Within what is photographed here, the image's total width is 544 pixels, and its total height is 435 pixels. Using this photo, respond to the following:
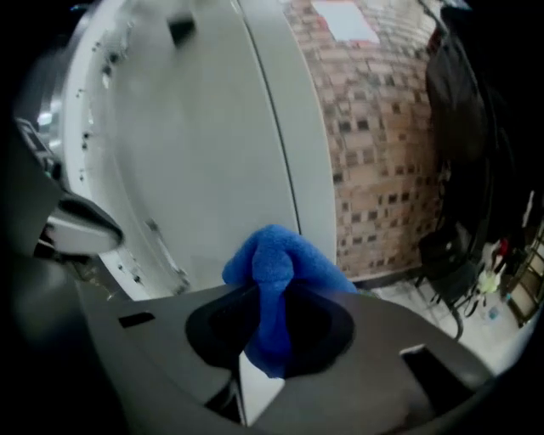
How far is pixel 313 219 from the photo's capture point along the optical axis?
10.8cm

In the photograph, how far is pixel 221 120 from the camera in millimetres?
86

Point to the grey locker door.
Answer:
(195, 161)

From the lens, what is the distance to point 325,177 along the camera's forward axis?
91 mm

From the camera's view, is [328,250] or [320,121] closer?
[320,121]

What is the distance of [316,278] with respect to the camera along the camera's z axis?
8.8 centimetres

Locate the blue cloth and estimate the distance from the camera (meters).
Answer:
(274, 262), 0.091 meters

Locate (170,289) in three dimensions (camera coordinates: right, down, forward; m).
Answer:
(-0.283, 0.202, 0.270)

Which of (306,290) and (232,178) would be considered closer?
(306,290)

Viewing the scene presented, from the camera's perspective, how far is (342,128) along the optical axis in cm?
33.3

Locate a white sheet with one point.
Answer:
(344,18)

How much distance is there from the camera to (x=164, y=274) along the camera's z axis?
240mm

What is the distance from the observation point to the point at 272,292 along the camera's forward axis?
0.089 meters

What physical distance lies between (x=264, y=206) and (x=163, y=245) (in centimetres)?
20.7

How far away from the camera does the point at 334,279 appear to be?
0.285ft

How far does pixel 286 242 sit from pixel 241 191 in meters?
0.058

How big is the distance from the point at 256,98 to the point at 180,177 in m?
0.107

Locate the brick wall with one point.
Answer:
(383,127)

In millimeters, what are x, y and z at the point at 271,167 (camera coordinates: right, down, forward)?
(-1, -38, 96)

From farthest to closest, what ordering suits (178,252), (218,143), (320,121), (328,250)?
(178,252) → (328,250) → (218,143) → (320,121)

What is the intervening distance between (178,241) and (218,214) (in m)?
0.103
